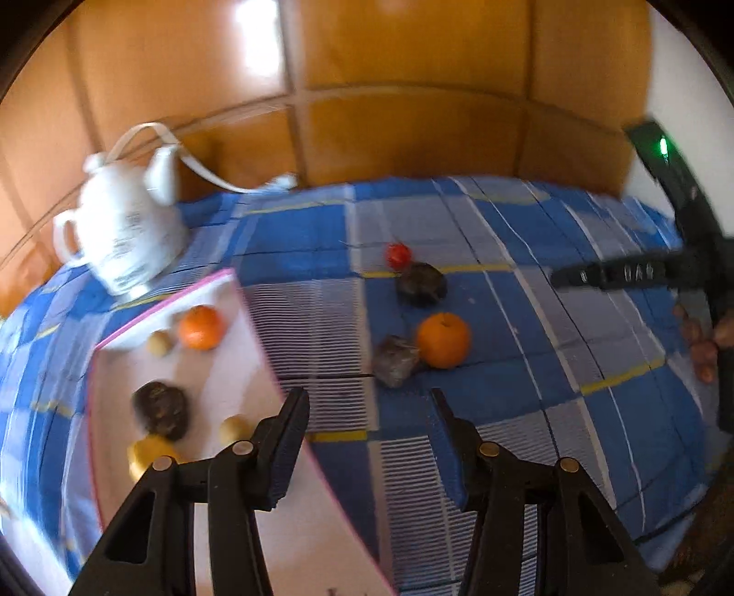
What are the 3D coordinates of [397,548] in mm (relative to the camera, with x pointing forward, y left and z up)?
(126, -20, -136)

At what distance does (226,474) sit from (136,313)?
0.318 m

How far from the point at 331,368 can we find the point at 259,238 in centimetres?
20.4

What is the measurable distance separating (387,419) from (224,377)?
13.1 centimetres

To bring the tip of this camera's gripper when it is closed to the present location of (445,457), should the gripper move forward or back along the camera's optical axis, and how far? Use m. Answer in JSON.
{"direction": "back", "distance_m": 0.052}

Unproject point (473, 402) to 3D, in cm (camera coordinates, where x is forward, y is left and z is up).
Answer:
(18.8, -7.9, -6.0)

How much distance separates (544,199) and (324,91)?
1.245 ft

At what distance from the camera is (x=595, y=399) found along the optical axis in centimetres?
17.3

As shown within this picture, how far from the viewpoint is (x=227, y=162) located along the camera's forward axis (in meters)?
0.366

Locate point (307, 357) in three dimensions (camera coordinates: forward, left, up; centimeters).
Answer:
(21.7, 4.5, -3.0)

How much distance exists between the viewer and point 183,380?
0.201 meters

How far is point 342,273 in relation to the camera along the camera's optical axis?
277 millimetres

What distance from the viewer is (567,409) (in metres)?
0.173

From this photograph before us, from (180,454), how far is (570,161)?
74.4 cm

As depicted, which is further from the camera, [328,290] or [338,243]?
[338,243]

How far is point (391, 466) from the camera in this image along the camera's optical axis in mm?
162

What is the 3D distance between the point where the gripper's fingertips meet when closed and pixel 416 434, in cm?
7.1

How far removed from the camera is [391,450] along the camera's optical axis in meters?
0.169

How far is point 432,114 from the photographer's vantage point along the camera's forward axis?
0.347m

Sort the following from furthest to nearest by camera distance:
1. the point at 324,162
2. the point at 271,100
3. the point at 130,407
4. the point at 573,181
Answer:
the point at 573,181 > the point at 324,162 > the point at 271,100 > the point at 130,407

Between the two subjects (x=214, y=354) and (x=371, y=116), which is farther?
(x=371, y=116)

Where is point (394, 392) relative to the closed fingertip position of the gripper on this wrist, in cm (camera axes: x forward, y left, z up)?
(6.7, -2.1, -1.7)

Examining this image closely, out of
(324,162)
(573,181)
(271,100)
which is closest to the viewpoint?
(271,100)

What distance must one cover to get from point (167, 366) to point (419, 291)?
23.8cm

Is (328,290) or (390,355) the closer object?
(390,355)

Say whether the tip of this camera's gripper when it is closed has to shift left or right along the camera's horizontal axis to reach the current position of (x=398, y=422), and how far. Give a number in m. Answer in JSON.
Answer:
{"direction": "right", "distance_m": 0.023}

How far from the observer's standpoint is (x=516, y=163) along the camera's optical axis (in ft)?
1.353
